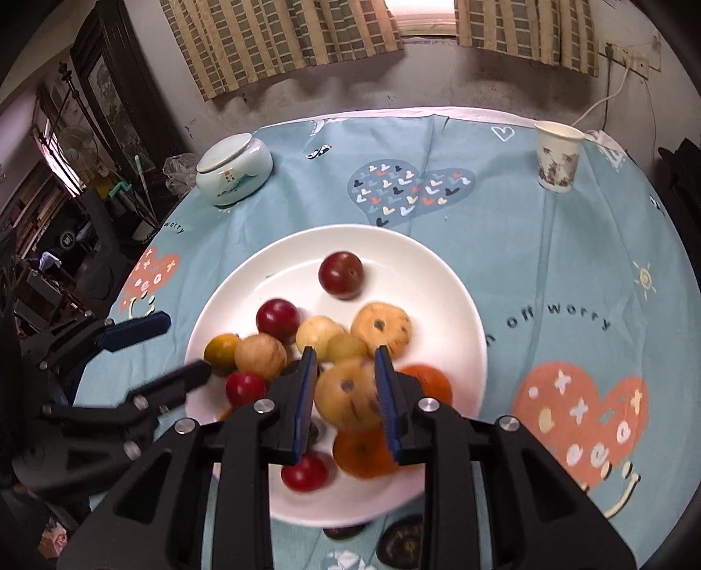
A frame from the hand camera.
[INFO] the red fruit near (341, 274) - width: 0.038m.
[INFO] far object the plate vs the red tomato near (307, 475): The plate.
